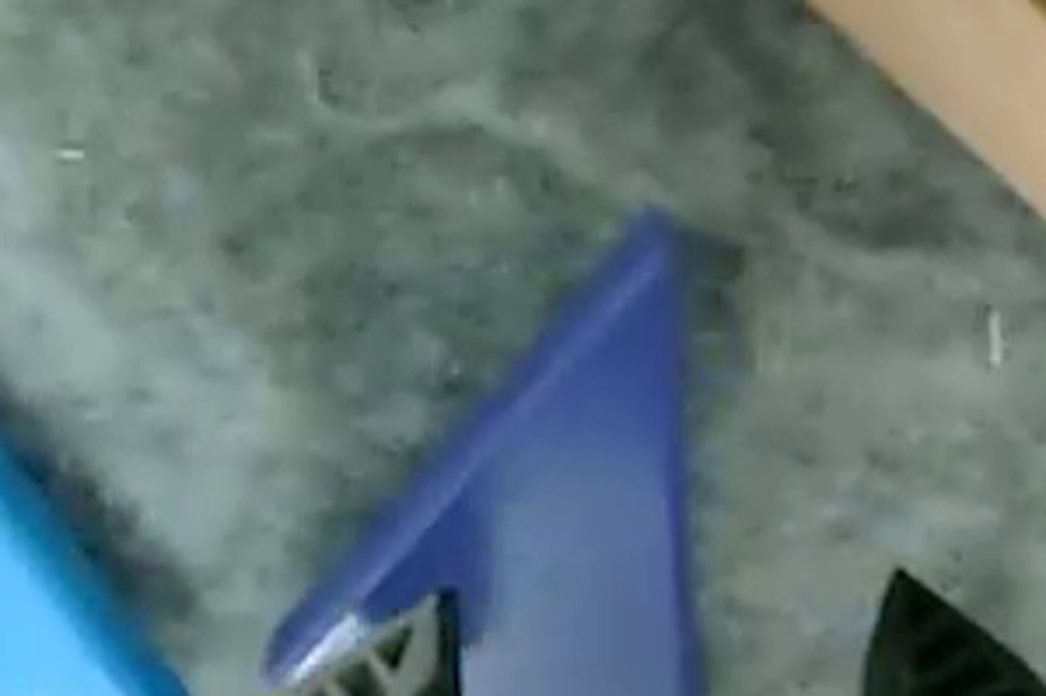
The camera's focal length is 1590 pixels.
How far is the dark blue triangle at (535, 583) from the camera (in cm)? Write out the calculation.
True size ≈ 3.2 cm
Edges: (310, 591), (691, 578)
Size in the image = √((691 - 310)² + (591 - 578)²) = 381 px
Distance from the camera = focal length × true size / size in the image = 1590 × 3.2 / 381 = 13.4 cm
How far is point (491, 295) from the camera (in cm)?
12.3
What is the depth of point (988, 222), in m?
0.120
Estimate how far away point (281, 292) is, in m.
0.123
